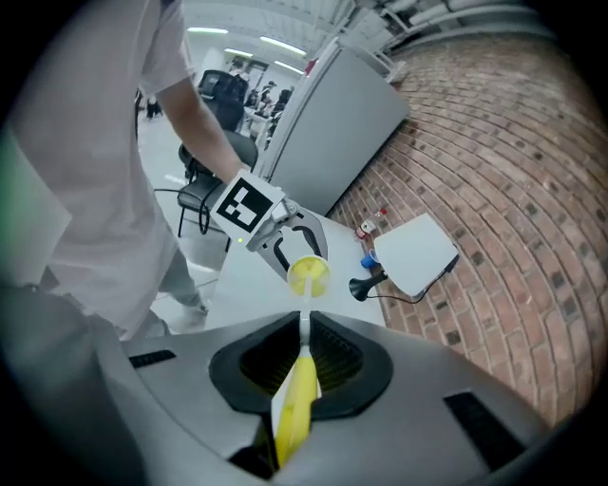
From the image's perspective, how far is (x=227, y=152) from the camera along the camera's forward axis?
21.3 cm

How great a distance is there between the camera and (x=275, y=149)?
2.404 ft

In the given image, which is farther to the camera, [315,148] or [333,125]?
[315,148]

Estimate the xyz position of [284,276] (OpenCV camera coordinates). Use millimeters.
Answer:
(-38, 62, 243)

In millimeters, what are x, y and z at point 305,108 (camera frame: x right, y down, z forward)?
(-5, -663, 568)

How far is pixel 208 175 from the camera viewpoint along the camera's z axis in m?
1.05

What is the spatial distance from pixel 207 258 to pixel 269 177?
803 mm

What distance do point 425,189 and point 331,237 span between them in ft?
1.56

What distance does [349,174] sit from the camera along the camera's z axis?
34.05 inches

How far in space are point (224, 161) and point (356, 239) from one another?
2.256 ft

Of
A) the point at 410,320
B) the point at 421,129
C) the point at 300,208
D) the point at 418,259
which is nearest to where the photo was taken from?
the point at 300,208

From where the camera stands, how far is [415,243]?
30.6 cm

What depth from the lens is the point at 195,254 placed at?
0.99 m

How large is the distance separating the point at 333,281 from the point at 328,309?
0.373 ft

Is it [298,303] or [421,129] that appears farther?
[421,129]

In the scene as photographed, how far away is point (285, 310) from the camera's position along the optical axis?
14.07 inches

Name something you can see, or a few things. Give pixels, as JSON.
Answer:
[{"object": "brush", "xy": [295, 419]}]

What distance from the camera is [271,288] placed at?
379 mm
